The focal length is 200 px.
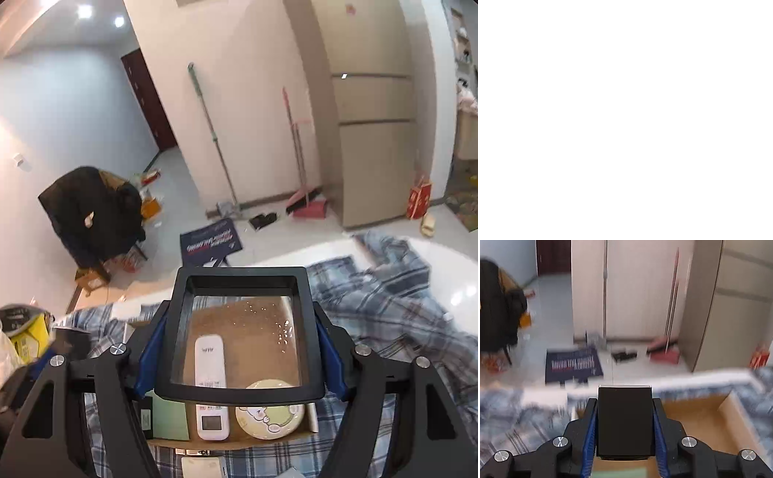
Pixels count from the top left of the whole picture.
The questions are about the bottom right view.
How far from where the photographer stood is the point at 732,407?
0.904ft

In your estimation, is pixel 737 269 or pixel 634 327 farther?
pixel 634 327

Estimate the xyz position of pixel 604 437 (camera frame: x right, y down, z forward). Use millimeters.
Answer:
(-11, 39, 93)

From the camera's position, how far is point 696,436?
0.267 m

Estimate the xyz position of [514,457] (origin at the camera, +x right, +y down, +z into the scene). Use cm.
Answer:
(-4.5, 4.0, 6.4)

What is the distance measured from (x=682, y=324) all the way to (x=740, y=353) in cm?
57.3

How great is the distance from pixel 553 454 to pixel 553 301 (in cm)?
285.4

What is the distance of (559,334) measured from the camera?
1911mm

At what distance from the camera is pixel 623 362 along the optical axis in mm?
1604

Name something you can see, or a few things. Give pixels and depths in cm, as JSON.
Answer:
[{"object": "open cardboard box", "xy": [692, 419], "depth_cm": 28.9}, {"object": "black rectangular box", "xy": [624, 422], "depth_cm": 9.7}, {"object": "fridge", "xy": [737, 262], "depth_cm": 96.7}]

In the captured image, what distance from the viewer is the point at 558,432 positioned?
0.253m

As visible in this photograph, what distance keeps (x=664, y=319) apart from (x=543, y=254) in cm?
325.7

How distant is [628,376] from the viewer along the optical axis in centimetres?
147.7

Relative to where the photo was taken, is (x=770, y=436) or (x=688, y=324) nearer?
(x=770, y=436)

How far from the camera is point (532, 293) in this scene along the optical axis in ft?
9.080

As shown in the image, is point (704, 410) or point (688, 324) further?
point (688, 324)

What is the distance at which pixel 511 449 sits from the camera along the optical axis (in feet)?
0.702

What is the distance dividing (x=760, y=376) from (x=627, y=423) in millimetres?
439
